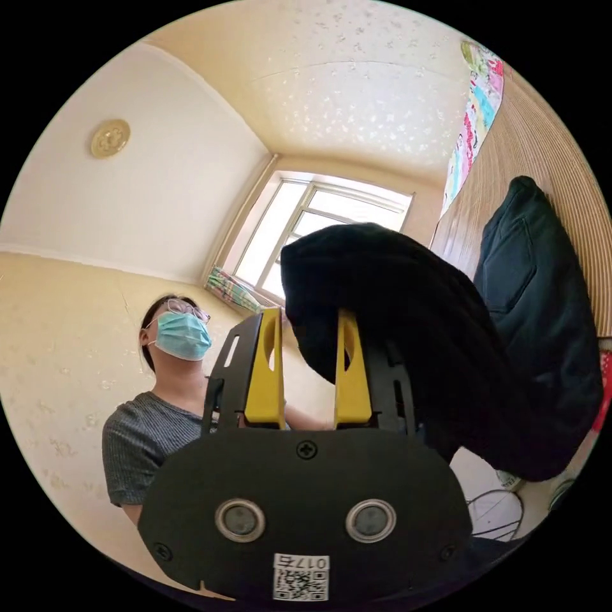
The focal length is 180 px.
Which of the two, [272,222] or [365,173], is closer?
[365,173]

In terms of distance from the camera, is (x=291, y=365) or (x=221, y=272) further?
(x=221, y=272)

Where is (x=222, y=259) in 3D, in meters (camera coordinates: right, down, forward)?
(-1.383, -0.888, 2.635)

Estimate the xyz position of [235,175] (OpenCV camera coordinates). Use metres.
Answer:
(-1.127, -2.169, 2.181)

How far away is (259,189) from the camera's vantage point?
7.940 feet

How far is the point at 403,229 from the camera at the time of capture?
1661mm

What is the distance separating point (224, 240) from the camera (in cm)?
258.6

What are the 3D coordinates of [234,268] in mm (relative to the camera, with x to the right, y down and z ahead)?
(-1241, -784, 2860)

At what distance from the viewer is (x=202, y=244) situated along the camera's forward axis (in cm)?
240.5

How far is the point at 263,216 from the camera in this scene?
268.3 centimetres

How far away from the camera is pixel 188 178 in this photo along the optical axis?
1656 millimetres

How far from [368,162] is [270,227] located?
1724 mm

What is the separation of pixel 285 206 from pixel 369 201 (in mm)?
1302

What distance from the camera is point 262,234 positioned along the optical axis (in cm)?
267.9

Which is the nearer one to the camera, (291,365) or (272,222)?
(291,365)

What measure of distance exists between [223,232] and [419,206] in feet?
9.332

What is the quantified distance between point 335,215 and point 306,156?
113.2cm

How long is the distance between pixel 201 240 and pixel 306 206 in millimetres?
1699

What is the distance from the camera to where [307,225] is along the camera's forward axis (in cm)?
237.5

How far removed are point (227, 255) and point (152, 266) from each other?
1.161 metres

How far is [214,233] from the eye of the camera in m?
2.491
